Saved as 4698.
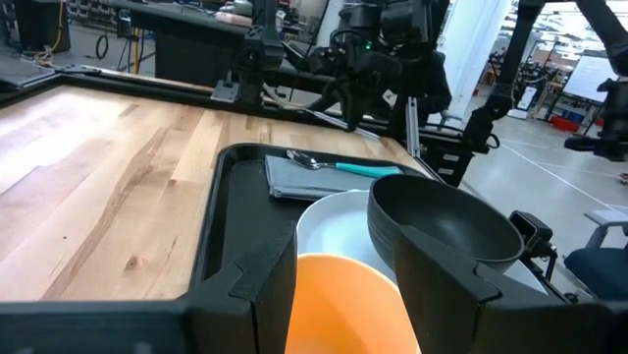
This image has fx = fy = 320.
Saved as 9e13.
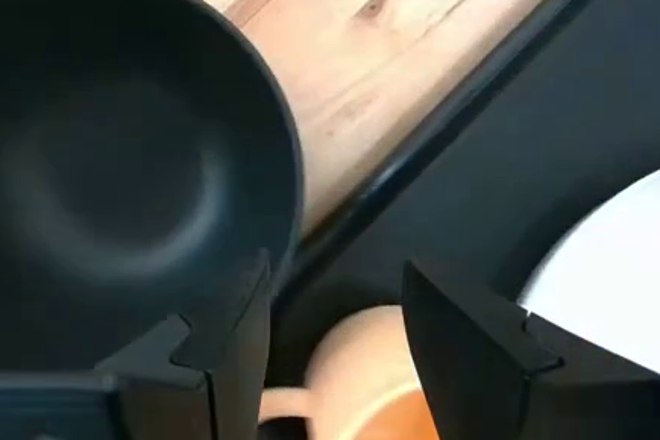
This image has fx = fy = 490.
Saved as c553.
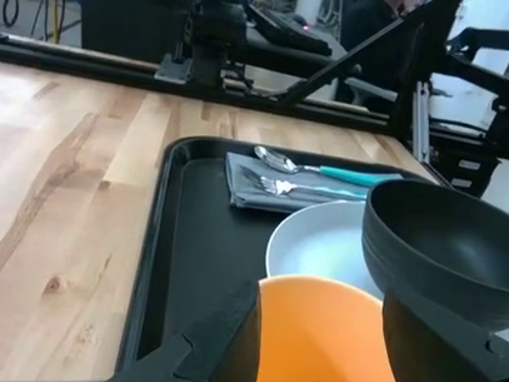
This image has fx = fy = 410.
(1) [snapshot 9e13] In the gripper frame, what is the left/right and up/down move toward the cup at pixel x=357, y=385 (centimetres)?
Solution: Right: 1.5 cm and down: 8.3 cm.
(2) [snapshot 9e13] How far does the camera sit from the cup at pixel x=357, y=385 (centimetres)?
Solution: 19.0 cm.
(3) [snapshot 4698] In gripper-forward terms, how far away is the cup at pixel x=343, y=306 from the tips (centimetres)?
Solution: 7.8 cm.
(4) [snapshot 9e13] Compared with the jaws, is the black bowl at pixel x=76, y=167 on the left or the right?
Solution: Left.
